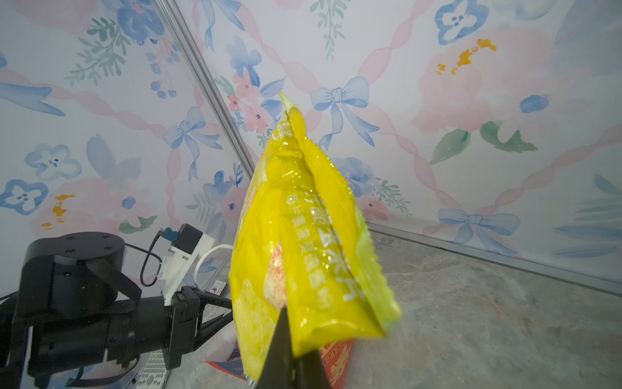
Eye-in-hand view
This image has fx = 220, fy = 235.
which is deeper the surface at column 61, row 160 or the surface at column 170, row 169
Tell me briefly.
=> the surface at column 170, row 169
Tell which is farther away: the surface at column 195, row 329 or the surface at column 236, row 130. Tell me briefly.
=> The surface at column 236, row 130.
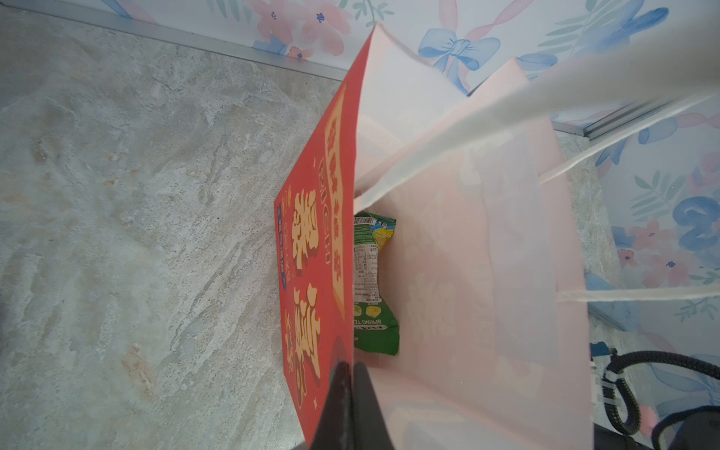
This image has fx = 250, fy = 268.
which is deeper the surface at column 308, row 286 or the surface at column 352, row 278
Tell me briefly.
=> the surface at column 308, row 286
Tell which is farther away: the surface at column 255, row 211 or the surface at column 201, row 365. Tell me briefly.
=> The surface at column 255, row 211.
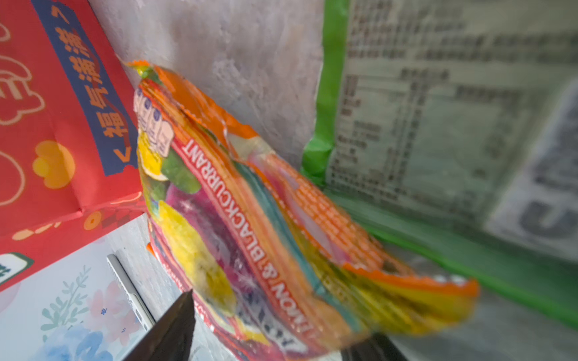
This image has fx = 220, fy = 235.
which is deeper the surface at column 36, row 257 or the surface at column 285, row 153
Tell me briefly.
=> the surface at column 36, row 257
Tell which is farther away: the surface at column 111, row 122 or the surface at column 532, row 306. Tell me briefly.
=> The surface at column 111, row 122.
